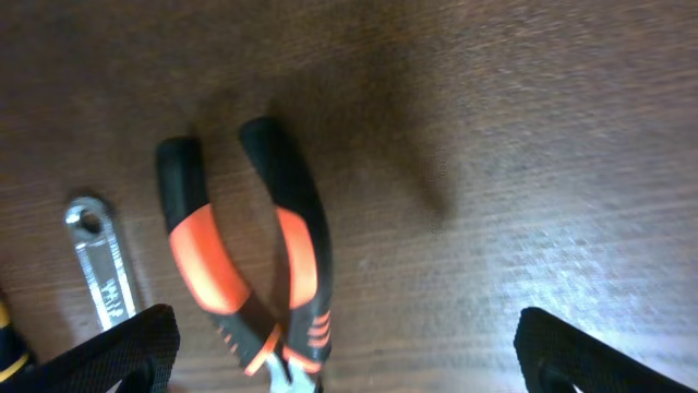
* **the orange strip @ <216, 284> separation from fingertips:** 5 cm
